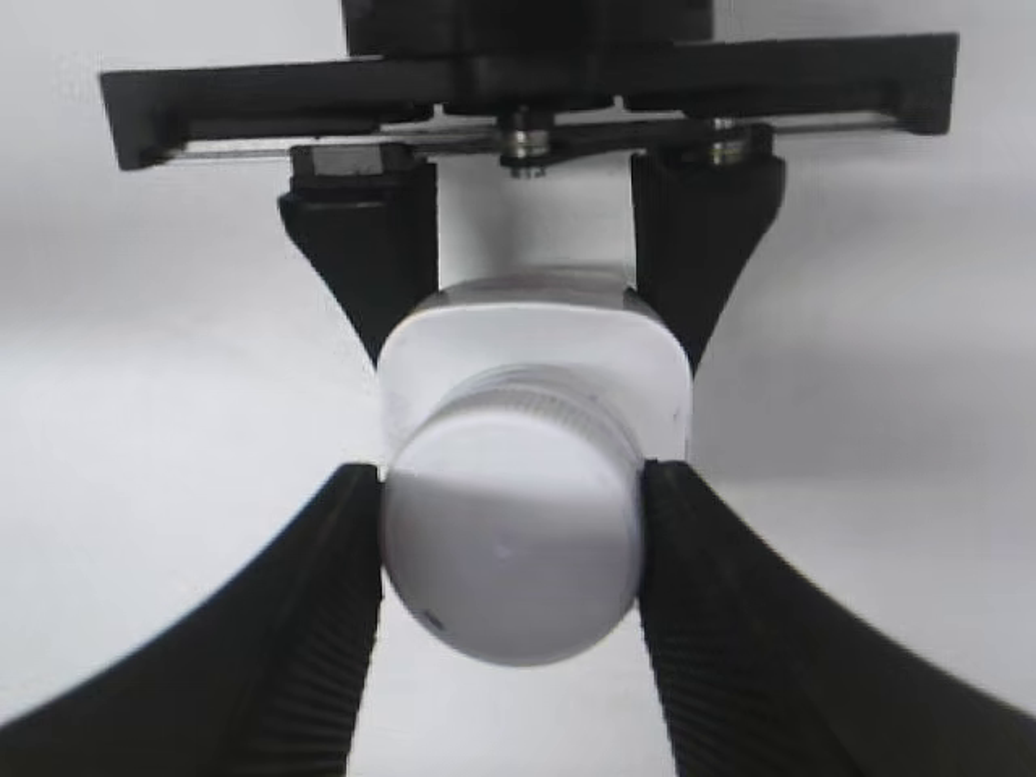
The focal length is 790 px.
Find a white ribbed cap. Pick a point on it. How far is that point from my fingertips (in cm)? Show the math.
Where the fingertips would meet: pixel (514, 525), depth ≈ 12.1 cm
White ribbed cap: pixel (509, 556), depth ≈ 11.2 cm
Forward = object depth − fingertip depth = 11.2 − 12.1 = -0.9 cm
Right of the fingertips ≈ -0.1 cm
Down from the fingertips ≈ 0.2 cm
Total distance = √(forward² + right² + down²) = √((-0.9)² + (-0.1)² + 0.2²) = 0.9 cm
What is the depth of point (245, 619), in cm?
7.9
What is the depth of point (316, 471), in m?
0.241
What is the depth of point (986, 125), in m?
0.218
